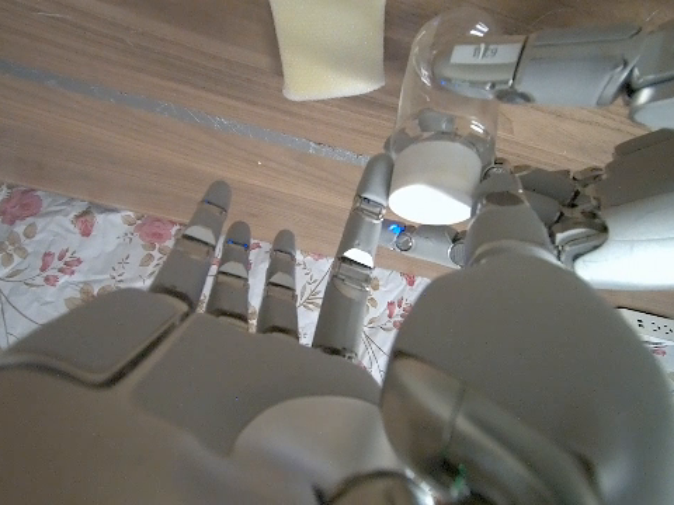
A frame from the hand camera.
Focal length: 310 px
Query: Can you estimate how far the surface at [332, 115] is from the surface at [333, 229]? A rough figure will do. Tell me briefly.
Result: About 21 cm.
Query: What's the depth of the surface at [11, 34] in this frame? A rough figure will do. Tell me briefly.
Result: Roughly 24 cm from the viewpoint.
Query: How much distance lies between the surface at [11, 34] and the surface at [583, 132], point to point? A rough figure will do. Tell me briefly.
Result: 49 cm
